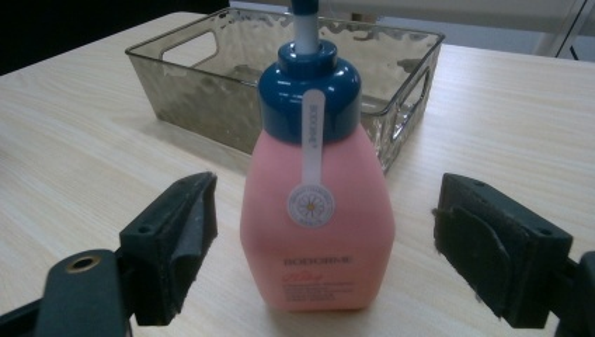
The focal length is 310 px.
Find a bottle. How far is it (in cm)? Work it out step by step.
Pixel: (316, 223)
Edges: (253, 155), (375, 155)
Size in pixels = 375 - 253 = 122 px
Physical size ~ 4.9 cm
Distance from the camera = focal length * physical size / size in pixels = 310 * 4.9 / 122 = 12.5 cm
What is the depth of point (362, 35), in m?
0.313
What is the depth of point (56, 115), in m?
0.363
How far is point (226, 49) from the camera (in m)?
0.392
